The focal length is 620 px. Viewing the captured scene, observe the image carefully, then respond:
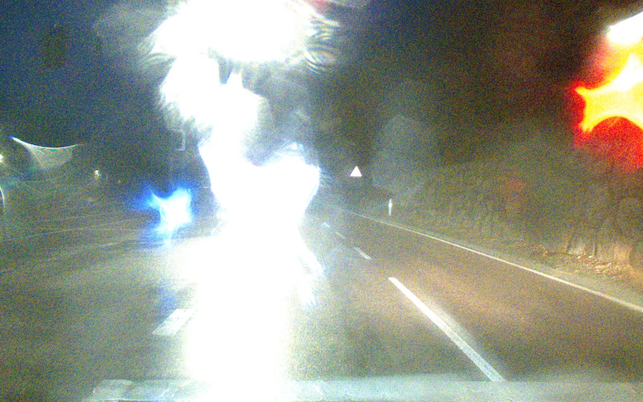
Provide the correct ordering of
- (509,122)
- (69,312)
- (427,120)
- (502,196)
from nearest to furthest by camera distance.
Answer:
(69,312), (502,196), (509,122), (427,120)

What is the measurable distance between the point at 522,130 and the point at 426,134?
1468 centimetres

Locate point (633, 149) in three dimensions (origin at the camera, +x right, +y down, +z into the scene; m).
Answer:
(5.91, -0.94, 11.57)

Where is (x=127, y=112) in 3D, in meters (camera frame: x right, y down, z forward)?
(-6.15, -2.67, 19.56)

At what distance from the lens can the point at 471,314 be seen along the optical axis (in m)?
7.76

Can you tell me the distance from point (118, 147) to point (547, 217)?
13021 millimetres

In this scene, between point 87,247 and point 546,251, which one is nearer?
point 546,251

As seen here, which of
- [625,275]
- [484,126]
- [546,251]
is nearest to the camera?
[625,275]

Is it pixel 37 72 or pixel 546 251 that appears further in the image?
pixel 37 72

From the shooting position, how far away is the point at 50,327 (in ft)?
23.0

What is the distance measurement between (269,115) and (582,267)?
1879cm

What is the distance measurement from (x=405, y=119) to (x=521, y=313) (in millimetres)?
37440

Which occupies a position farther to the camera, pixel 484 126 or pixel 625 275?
pixel 484 126

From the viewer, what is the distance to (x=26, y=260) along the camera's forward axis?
1309cm

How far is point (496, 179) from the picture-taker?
62.8 ft

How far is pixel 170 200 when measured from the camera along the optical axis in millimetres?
20191

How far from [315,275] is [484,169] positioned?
35.1 ft

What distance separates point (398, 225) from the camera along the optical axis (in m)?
27.2

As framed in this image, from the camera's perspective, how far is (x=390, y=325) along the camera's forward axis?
23.6ft

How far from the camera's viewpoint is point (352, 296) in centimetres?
905

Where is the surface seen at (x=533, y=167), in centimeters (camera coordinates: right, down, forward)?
(575, -86, 1663)

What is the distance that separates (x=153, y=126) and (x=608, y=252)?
14.1 m

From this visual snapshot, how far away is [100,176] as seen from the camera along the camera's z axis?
19583mm
